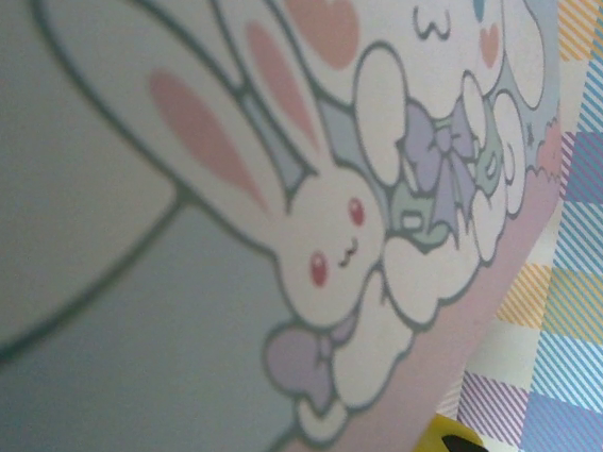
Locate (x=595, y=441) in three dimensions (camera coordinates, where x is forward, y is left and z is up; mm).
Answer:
(547, -377, -278)

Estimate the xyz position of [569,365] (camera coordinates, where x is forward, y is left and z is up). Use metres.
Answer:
(0.558, -0.352, -0.184)

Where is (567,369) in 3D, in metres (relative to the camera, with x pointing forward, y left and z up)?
(0.560, -0.351, -0.190)

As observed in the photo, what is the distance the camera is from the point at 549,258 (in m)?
0.57

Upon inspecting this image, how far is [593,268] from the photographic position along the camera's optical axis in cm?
54.0

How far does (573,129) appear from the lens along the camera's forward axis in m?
0.55

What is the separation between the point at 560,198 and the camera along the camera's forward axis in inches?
21.97

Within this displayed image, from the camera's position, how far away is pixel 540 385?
1.892 feet

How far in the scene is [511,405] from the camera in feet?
1.96

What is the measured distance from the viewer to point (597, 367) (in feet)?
1.78

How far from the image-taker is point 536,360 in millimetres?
579

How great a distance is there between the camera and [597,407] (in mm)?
544
